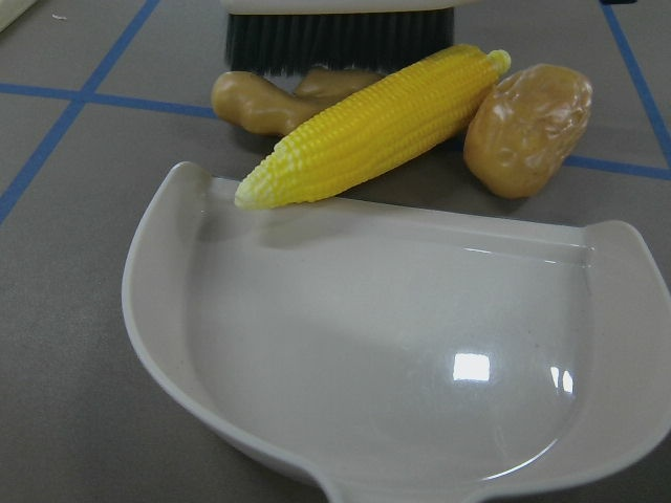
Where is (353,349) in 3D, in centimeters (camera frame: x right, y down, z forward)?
(0.8, 4.4, 22.5)

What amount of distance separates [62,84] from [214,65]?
0.103 metres

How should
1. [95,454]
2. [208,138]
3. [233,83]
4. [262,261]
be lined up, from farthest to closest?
[208,138], [233,83], [262,261], [95,454]

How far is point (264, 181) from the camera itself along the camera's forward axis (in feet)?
0.787

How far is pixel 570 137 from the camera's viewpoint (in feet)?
0.860

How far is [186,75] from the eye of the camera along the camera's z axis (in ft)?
1.134

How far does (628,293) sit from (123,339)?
0.235 m

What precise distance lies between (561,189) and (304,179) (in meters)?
0.164

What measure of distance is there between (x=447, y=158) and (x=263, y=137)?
0.117 meters

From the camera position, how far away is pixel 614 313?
0.233 meters

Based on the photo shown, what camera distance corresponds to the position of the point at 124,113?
31.8 cm

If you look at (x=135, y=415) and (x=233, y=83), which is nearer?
(x=135, y=415)

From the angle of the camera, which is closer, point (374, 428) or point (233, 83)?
point (374, 428)

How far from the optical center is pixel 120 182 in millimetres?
281

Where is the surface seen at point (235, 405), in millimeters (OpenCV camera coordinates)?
(-43, 64, 207)

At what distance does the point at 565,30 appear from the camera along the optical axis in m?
0.415

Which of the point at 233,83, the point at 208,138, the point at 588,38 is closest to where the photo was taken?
the point at 233,83

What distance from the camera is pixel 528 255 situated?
26.5cm

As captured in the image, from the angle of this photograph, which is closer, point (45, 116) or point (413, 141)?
point (413, 141)

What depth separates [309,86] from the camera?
28.7 cm

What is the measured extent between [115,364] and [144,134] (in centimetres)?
15.5

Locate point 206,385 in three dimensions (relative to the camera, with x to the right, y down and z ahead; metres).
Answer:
(-0.056, 0.057, 0.211)

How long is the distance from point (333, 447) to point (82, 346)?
4.78 inches
